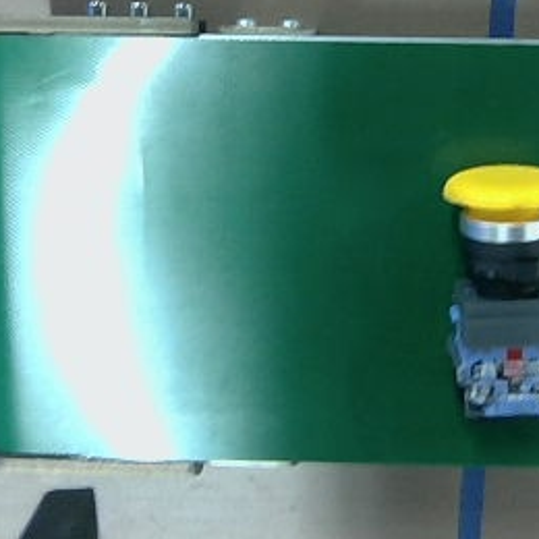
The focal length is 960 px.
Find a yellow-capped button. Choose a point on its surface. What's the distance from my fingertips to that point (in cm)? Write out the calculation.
Where the fingertips would meet: pixel (399, 506), depth ≈ 16.0 cm
Yellow-capped button: pixel (500, 193), depth ≈ 31.3 cm
Ahead = object depth - fingertip depth = 31.3 - 16.0 = 15.3 cm
Right of the fingertips ≈ 4.5 cm
Down from the fingertips ≈ -4.7 cm
Total distance = √(ahead² + right² + down²) = √(15.3² + 4.5² + (-4.7)²) = 16.6 cm
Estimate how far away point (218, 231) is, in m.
0.329
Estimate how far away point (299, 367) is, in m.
0.337
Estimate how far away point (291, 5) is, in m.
0.384
